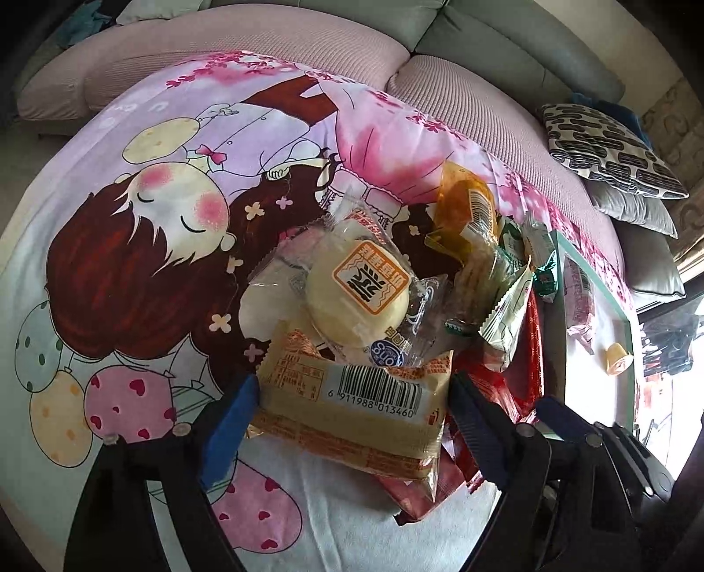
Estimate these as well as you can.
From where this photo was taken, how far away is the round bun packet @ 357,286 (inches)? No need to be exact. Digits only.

5

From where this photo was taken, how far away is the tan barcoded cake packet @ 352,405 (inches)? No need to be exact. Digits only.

4

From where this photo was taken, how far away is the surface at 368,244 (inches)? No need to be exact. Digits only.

5

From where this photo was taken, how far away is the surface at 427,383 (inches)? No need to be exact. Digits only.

4

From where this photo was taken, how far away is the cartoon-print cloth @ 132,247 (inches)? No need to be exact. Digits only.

5

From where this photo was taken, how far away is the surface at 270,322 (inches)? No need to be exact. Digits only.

6

